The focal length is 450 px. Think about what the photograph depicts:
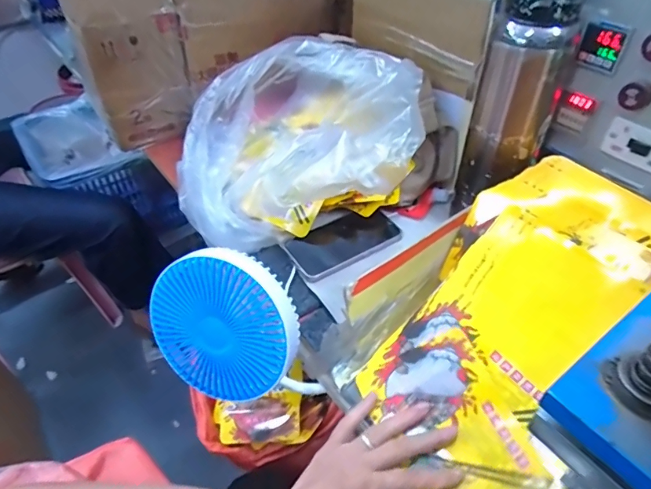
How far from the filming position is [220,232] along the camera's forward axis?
570 mm

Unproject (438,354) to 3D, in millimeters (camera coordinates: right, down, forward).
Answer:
(110, 107, 433)

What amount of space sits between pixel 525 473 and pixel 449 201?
1.289ft

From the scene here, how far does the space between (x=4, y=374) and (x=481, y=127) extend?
3.345 ft

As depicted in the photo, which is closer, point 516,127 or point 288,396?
point 516,127

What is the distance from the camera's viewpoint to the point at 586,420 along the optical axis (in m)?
0.207

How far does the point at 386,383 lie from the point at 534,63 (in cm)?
37.6

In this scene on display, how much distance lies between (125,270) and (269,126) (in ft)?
2.996

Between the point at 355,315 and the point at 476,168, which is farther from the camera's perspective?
the point at 476,168

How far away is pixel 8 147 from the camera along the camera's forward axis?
118.5 cm

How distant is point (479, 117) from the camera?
21.66 inches

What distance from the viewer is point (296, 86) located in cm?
60.5

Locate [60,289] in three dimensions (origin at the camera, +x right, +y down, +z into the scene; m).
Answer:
(-0.882, 0.149, 1.485)

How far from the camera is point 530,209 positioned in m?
0.498

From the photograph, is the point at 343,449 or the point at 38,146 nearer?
the point at 343,449

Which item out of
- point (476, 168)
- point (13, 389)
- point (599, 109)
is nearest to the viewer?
point (599, 109)

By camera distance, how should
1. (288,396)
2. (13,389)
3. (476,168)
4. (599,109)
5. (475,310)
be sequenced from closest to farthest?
(475,310) < (599,109) < (476,168) < (288,396) < (13,389)

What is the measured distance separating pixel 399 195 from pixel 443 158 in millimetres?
91

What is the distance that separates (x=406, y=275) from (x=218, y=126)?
11.68 inches

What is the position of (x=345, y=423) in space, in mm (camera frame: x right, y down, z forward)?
(18, 164, 409)

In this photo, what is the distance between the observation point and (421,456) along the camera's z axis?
0.391m

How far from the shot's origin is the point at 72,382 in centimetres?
145.2

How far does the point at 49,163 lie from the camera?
118.6 centimetres
